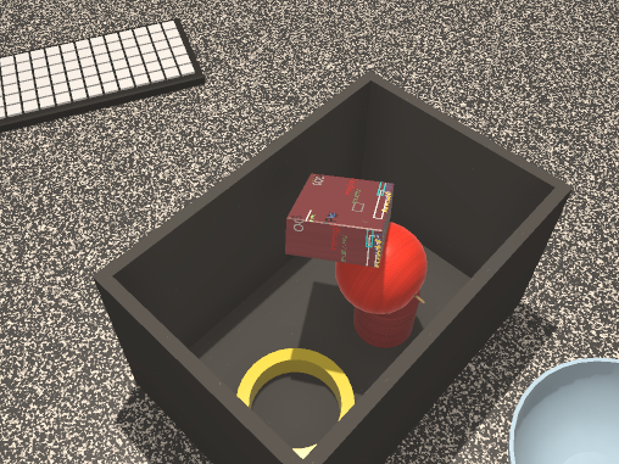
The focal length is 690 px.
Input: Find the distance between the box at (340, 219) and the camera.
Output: 498mm
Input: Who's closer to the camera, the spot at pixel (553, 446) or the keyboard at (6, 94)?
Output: the spot at pixel (553, 446)
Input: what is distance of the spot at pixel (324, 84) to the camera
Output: 853mm
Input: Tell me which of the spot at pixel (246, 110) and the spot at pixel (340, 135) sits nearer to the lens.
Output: the spot at pixel (340, 135)
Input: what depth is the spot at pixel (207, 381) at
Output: 434mm
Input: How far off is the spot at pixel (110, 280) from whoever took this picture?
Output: 476mm
